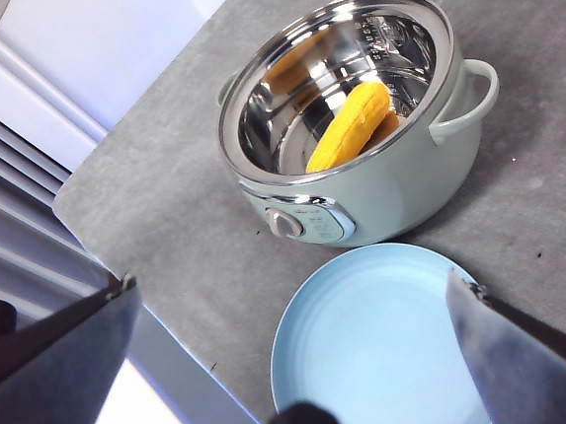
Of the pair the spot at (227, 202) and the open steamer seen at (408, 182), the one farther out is the spot at (227, 202).
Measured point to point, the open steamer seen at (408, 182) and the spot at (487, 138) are 15 centimetres apart.
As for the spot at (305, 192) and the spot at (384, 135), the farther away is the spot at (384, 135).
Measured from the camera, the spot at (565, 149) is 41 centimetres away.
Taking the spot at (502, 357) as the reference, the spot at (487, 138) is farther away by 36 centimetres.
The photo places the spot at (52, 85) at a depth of 142 centimetres.
